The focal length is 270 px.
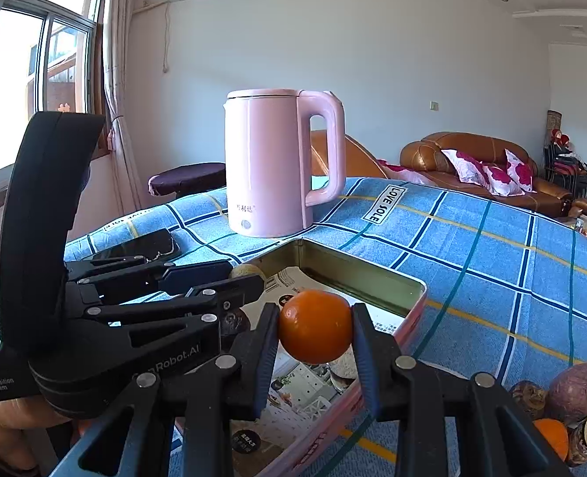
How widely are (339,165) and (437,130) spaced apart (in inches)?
103.28

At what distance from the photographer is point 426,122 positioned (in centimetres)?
228.0

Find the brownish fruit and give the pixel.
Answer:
(247, 271)

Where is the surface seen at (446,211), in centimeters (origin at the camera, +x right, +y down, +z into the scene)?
(22.7, -4.1, 35.4)

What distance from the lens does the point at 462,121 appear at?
230.6 centimetres

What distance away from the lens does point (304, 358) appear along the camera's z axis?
10.3 centimetres

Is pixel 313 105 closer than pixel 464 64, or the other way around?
pixel 313 105

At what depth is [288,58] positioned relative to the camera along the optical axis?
1.900m

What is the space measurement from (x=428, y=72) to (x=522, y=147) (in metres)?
1.847

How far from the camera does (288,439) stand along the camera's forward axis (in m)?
0.133

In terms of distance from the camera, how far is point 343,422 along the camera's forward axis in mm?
129

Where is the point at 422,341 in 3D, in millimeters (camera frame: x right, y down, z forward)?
(108, 88, 198)

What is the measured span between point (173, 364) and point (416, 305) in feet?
0.525

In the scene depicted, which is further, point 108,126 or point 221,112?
point 221,112

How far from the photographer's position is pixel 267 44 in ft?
5.969

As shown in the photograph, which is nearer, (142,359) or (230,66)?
(142,359)

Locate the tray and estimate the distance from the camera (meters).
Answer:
[366,270], 0.240 meters

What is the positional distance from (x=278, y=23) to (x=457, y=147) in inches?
78.10

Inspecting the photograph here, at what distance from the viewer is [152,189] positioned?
1.635 m

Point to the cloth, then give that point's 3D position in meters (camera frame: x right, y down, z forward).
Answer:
(507, 254), at (0.274, 0.020, 0.266)
